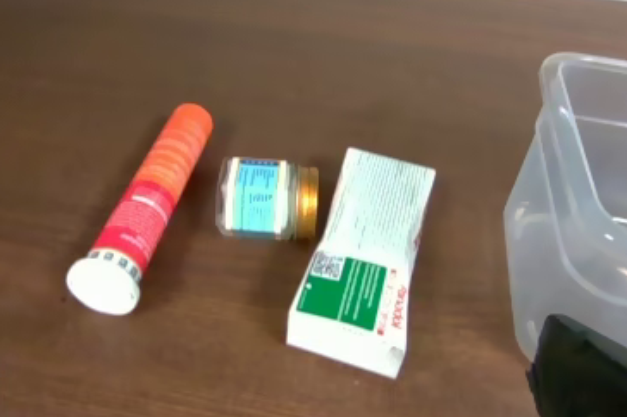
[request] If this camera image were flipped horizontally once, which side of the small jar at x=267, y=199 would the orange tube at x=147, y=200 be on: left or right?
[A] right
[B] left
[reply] [A] right
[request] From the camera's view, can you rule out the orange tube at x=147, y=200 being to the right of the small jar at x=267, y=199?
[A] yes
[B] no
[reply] [A] yes
